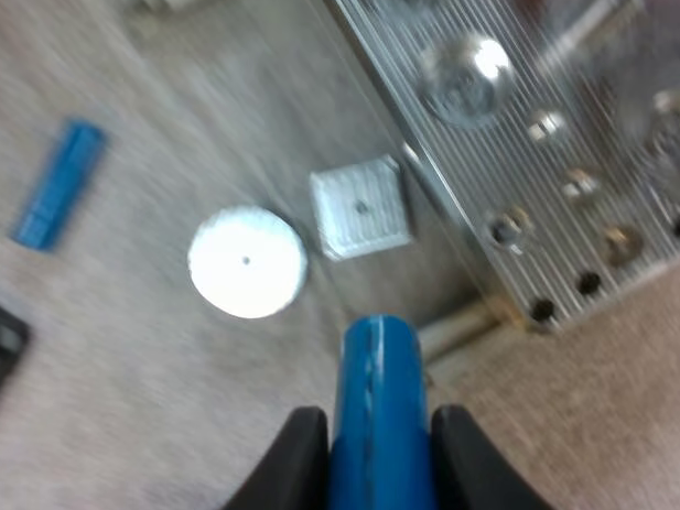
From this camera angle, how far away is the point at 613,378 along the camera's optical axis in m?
0.332

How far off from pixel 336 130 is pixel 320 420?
25.2 cm

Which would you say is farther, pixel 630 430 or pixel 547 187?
pixel 630 430

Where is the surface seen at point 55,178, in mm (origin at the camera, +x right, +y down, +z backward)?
(-134, -36, -320)

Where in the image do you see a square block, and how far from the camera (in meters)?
[359,214], 0.306 meters

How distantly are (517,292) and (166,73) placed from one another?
20.1cm

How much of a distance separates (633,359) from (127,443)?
25.1 cm

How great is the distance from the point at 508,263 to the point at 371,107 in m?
0.113

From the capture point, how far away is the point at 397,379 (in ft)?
0.389

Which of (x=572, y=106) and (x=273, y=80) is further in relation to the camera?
(x=273, y=80)

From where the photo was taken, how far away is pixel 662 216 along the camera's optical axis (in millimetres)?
278

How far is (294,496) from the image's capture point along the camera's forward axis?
80mm

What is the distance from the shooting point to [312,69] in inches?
13.37

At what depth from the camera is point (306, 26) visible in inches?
13.44

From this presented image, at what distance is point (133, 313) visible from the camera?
0.329 metres

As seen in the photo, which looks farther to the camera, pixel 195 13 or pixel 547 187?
pixel 195 13

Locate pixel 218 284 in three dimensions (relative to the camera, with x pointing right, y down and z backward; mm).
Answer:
(-55, 13, -303)

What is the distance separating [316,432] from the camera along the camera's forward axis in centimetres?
9.6

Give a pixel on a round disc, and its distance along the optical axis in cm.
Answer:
(248, 262), 30.4 cm
